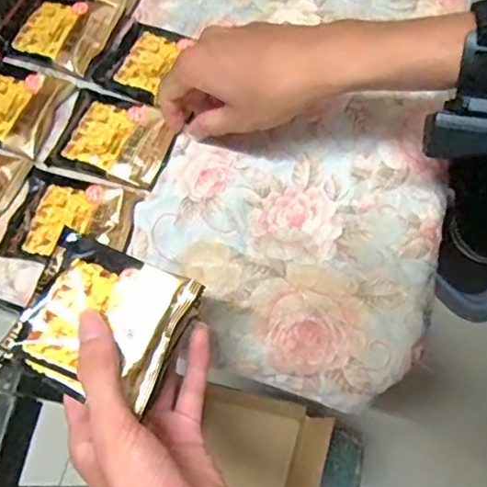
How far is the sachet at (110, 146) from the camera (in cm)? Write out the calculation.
Edges: (65, 128), (168, 155)
True size ≈ 8.9 cm
Size in pixels = sqrt((168 - 65)^2 + (155 - 128)^2) = 106 px
Focal length ≈ 580 px
Depth = focal length * true size / size in pixels = 580 * 8.9 / 106 = 48.7 cm
